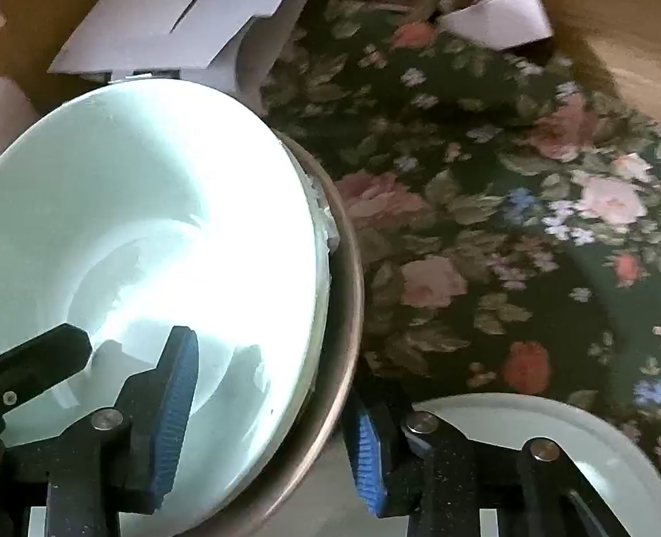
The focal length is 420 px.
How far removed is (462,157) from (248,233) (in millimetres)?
185

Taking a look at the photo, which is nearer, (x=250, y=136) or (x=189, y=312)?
(x=250, y=136)

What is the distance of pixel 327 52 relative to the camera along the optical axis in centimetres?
22.3

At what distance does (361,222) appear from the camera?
25.0cm

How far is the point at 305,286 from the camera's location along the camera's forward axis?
88 mm

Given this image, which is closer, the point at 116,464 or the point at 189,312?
the point at 116,464

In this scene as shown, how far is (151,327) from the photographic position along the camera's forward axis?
14.2 cm

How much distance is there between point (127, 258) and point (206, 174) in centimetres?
5.1

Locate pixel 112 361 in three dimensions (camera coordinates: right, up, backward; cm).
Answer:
(-8.1, -3.6, -14.1)

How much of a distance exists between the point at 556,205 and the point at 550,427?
14.1 centimetres

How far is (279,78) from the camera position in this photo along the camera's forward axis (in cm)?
24.1

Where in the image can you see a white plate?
(599,442)

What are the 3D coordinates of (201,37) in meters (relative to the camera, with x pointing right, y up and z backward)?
(-0.060, 0.114, -0.178)

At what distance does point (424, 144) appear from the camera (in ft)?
0.904

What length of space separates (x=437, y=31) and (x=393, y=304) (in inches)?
5.98

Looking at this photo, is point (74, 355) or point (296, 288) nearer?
point (296, 288)

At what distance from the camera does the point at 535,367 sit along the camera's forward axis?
0.609ft

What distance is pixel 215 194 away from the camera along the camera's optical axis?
0.135m
